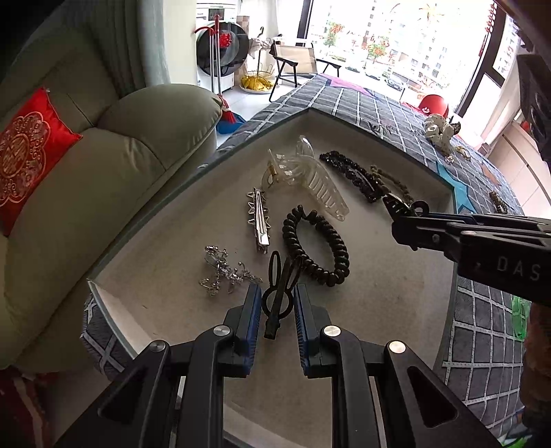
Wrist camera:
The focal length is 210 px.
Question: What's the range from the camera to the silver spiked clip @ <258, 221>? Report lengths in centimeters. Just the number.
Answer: 15.6

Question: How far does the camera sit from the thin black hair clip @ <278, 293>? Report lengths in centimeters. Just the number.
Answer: 12.8

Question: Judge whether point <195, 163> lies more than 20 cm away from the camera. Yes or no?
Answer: yes

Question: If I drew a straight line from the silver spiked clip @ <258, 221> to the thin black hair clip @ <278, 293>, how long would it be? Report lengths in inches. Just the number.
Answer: 2.2

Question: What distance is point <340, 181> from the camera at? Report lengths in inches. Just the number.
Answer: 7.9

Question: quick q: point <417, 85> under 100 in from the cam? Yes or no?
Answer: yes

